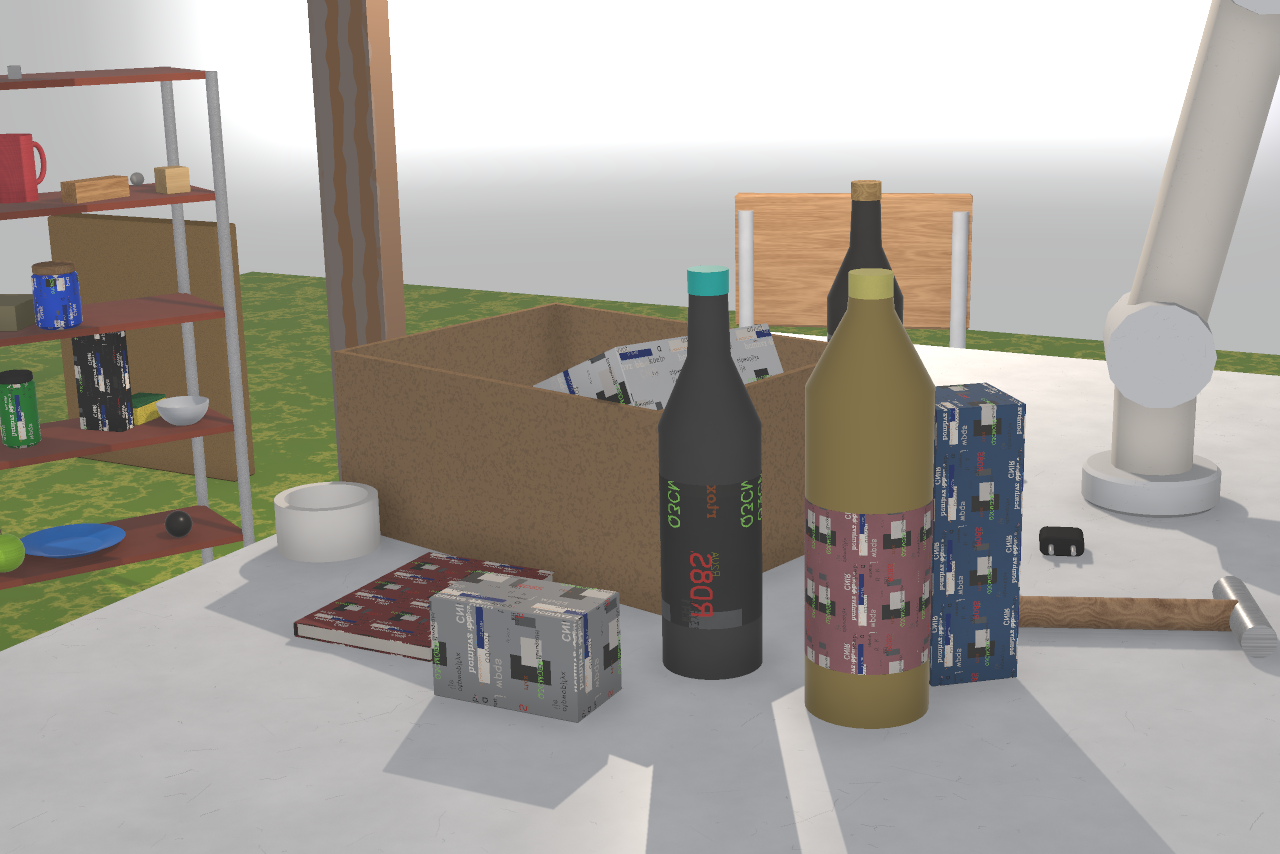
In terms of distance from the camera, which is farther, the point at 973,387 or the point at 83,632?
the point at 83,632

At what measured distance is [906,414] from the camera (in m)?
1.18

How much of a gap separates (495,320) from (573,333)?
0.314 feet

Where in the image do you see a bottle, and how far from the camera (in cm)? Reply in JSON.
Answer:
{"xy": [710, 500], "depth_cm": 128.3}

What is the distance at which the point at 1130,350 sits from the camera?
164.7 cm

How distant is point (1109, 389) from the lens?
216.9cm

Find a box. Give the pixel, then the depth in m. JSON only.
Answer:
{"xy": [526, 645], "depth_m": 1.252}

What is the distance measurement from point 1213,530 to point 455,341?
2.442ft

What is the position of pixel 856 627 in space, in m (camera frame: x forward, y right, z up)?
(1.211, 0.147, -0.136)

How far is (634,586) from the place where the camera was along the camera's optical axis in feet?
4.80

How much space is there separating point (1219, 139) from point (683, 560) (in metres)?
0.67

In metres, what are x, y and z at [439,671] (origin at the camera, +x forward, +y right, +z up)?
(1.293, -0.146, -0.178)

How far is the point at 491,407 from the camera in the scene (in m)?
1.53

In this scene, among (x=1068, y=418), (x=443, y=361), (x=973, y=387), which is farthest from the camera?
(x=1068, y=418)

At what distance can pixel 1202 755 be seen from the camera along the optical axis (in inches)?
46.32

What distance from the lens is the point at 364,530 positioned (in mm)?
1612

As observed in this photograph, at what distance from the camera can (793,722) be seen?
48.88 inches

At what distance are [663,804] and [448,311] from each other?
5678mm

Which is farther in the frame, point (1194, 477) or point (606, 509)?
point (1194, 477)
